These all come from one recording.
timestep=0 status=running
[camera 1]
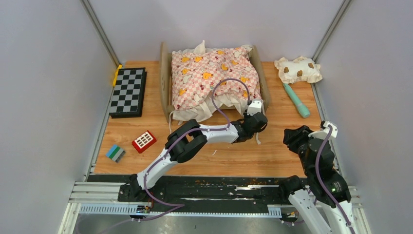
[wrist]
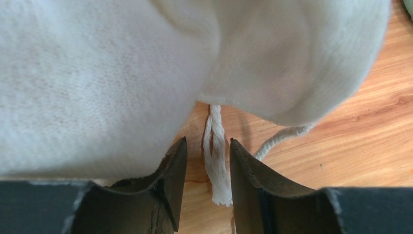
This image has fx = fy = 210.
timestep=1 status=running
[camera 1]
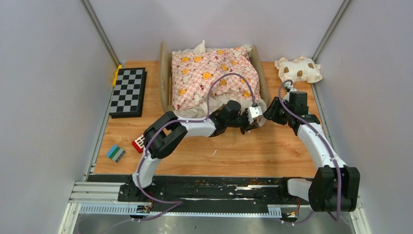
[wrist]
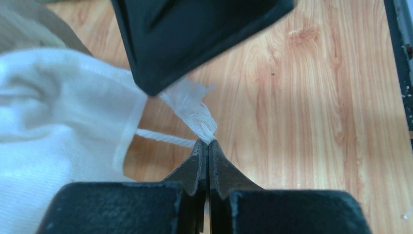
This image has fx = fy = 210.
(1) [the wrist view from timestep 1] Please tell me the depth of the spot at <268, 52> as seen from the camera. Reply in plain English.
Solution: 0.269m.
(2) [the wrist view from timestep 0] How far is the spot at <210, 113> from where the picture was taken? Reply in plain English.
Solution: That's 0.161m.
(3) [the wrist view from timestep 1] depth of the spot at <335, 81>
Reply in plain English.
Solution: About 0.252m.
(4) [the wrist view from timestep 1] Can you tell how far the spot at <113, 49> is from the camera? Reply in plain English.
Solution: It's about 0.274m away.
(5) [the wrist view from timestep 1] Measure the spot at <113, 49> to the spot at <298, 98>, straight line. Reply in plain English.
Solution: That's roughly 0.242m.
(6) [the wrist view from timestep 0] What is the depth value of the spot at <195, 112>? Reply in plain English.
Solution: Roughly 0.159m from the viewpoint.
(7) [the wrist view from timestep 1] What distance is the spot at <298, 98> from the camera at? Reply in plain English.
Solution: Close to 0.245m.
